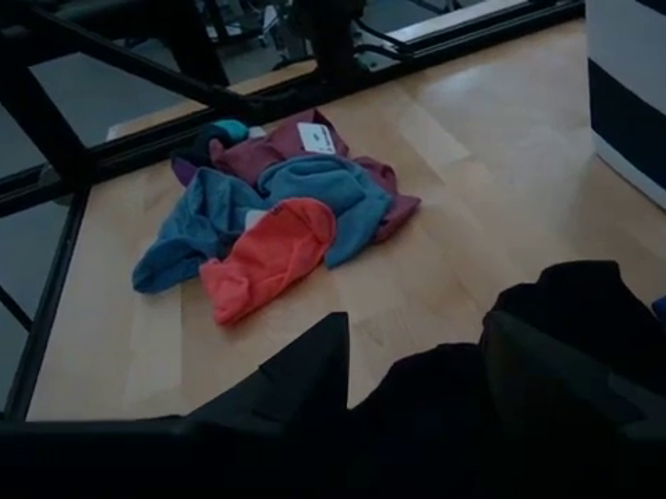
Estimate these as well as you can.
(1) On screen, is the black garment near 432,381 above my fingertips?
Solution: no
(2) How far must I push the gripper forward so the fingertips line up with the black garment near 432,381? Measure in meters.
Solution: 0.130 m
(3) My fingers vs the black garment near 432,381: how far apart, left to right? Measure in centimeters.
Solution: 2.3 cm right
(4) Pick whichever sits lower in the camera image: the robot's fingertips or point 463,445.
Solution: point 463,445
